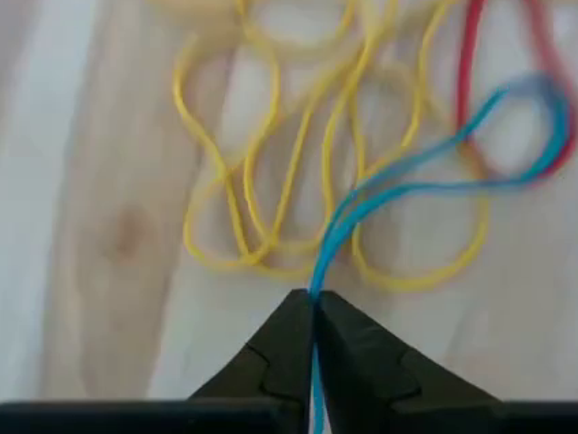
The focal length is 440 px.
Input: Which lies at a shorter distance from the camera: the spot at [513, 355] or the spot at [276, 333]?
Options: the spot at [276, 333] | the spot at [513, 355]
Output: the spot at [276, 333]
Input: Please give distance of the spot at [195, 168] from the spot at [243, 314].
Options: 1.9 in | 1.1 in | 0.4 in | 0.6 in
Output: 1.9 in
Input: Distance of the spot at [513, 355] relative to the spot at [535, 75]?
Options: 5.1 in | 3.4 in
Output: 3.4 in
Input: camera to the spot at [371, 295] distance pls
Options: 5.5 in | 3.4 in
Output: 5.5 in
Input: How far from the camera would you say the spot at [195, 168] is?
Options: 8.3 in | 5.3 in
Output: 5.3 in
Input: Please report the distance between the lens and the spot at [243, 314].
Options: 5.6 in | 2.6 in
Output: 5.6 in
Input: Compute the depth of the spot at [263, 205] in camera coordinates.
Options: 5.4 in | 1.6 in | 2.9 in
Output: 5.4 in
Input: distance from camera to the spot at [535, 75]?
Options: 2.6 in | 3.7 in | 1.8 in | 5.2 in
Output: 5.2 in
